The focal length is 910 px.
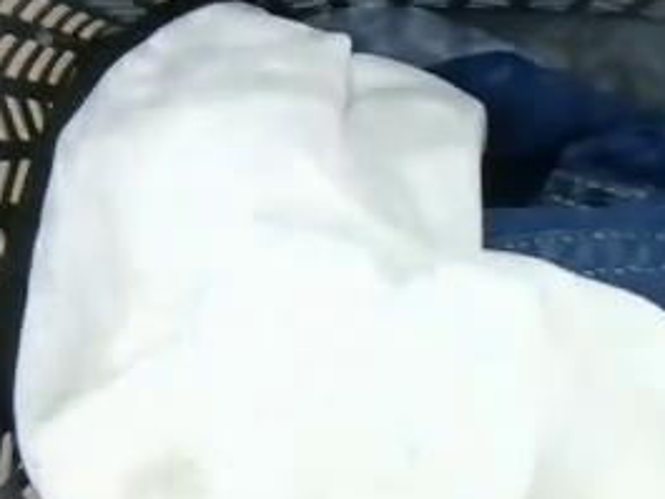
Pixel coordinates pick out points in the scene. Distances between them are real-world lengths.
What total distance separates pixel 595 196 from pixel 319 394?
0.093 metres

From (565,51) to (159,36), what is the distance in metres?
0.117

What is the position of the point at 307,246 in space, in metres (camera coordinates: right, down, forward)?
(-0.004, -0.001, 0.160)

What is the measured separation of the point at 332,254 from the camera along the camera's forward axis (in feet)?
0.516

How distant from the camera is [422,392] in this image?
0.142 meters

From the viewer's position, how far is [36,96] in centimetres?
24.6

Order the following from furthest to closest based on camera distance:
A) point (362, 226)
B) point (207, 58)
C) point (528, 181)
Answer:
point (528, 181) > point (207, 58) > point (362, 226)

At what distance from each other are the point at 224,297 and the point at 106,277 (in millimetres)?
42

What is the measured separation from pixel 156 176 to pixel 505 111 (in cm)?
10.2

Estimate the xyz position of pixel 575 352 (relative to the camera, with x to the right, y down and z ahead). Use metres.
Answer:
(0.039, 0.016, 0.142)

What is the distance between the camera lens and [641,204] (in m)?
0.188

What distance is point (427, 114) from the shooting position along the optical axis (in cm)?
19.7

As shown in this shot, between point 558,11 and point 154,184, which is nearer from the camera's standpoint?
point 154,184

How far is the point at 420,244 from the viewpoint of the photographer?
0.164m

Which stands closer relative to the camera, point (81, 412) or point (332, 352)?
point (332, 352)

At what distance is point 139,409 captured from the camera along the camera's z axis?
6.66 inches

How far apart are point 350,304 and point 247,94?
2.49 inches

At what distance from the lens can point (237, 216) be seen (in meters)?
0.172

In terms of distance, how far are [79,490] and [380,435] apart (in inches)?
2.79

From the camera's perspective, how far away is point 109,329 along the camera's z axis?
186 millimetres

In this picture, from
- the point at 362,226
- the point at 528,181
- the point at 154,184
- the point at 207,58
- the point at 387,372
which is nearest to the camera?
the point at 387,372

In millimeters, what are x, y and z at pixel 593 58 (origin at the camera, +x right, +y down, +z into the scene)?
(75, -58, 258)

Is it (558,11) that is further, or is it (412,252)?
(558,11)
